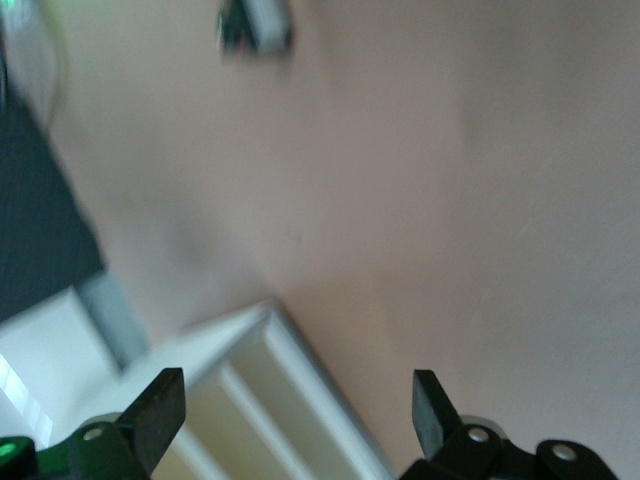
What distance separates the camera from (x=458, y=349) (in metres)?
0.315

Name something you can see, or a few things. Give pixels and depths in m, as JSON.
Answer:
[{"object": "drawer fronts", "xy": [250, 399], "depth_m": 0.392}]

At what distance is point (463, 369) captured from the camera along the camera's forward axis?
12.70 inches

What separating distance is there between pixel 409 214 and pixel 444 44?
0.369 ft

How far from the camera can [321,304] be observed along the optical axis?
15.63 inches

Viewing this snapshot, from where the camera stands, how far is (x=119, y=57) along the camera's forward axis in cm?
40.0

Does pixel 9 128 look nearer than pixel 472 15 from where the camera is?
No

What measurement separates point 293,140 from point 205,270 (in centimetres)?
26.4

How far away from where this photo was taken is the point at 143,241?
0.585m

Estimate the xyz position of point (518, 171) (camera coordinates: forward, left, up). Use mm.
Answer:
(223, -113, 42)

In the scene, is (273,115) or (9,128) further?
(9,128)

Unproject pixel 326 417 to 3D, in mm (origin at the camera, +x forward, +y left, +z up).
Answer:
(452, -4, -203)

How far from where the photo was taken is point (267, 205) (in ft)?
1.224

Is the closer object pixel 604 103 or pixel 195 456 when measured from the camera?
pixel 604 103

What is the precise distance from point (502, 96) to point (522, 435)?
10.66 inches

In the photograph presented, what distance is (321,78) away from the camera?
27.2 centimetres

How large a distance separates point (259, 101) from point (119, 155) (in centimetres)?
28.2

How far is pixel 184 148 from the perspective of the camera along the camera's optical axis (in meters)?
0.409
